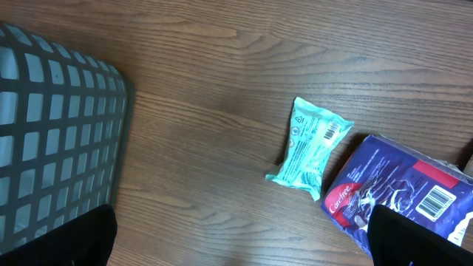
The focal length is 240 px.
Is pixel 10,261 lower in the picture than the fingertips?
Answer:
Yes
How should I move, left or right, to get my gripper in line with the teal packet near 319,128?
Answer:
Right
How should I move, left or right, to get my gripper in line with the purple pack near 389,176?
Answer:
Right
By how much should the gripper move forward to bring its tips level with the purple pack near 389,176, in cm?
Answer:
15.1 centimeters
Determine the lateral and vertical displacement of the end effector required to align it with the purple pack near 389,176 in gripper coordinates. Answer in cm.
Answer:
17.4 centimeters to the right / 9.1 centimeters down
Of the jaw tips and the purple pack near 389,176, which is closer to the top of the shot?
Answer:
The purple pack near 389,176
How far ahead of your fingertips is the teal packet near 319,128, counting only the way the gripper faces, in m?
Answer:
0.227 meters
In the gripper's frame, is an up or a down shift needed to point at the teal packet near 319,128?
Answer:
Down
